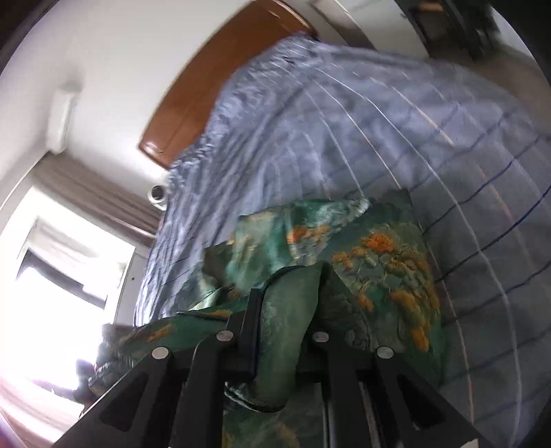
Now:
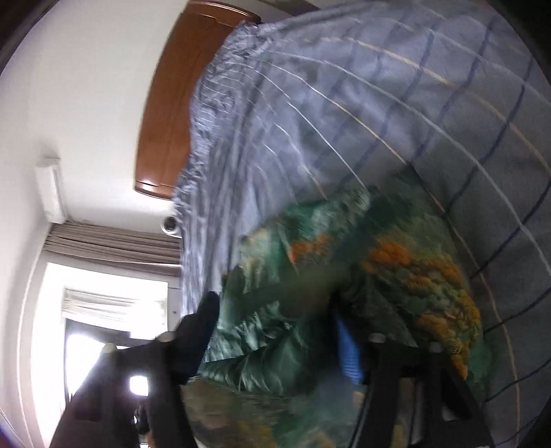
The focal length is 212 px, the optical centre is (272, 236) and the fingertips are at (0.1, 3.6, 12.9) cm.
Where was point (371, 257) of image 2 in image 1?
[363, 243]
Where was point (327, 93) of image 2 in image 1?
[358, 123]
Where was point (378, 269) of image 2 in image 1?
[367, 252]
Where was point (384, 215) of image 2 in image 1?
[379, 216]
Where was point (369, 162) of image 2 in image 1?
[374, 184]
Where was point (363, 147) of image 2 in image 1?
[374, 173]
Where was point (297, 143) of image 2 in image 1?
[318, 153]
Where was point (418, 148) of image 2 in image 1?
[415, 183]
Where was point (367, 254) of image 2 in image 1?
[360, 240]
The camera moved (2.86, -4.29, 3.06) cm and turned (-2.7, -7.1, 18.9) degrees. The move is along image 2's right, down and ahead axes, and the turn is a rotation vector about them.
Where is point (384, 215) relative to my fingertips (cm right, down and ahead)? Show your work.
Same point in image 1: (379, 216)
Lens distortion: too large to triangulate
Estimated depth ≈ 11.0 cm
Right of the camera ≈ 6.5 cm
Down from the camera ≈ -1.2 cm
Offset = (right, down, depth) - fingertips = (6.5, -1.2, 11.0) - (0.1, 3.6, 12.9) = (6.4, -4.8, -1.9) cm
Between the fingers? no
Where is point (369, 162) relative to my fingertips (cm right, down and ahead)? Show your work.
Same point in image 1: (374, 184)
Lens distortion: too large to triangulate
Estimated depth ≈ 17.2 cm
Right of the camera ≈ 8.9 cm
Down from the camera ≈ -6.8 cm
Offset = (right, down, depth) - fingertips = (8.9, -6.8, 17.2) - (0.1, 3.6, 12.9) = (8.8, -10.4, 4.3) cm
Between the fingers? no
